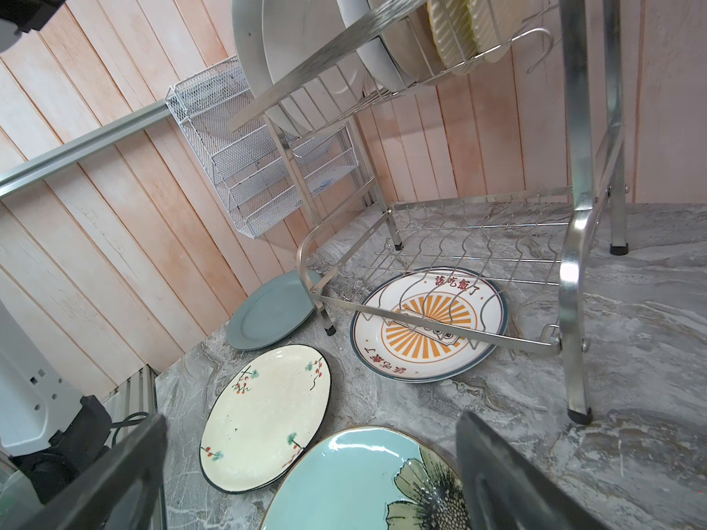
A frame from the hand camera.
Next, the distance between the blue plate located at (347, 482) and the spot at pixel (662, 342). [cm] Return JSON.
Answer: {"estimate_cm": 31.7}
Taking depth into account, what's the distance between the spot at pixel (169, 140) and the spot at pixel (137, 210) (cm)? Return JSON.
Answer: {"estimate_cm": 16.2}
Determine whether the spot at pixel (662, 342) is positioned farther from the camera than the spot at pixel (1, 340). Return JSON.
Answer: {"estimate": true}
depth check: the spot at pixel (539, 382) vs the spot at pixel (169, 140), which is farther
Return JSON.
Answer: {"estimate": "spot at pixel (169, 140)"}
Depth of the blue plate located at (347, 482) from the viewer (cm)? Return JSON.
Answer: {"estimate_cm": 29.3}
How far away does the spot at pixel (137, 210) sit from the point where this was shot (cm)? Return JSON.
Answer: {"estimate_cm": 58.5}
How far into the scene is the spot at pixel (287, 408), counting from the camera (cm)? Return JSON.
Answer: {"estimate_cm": 39.5}
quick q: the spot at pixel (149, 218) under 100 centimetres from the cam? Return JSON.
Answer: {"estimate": true}
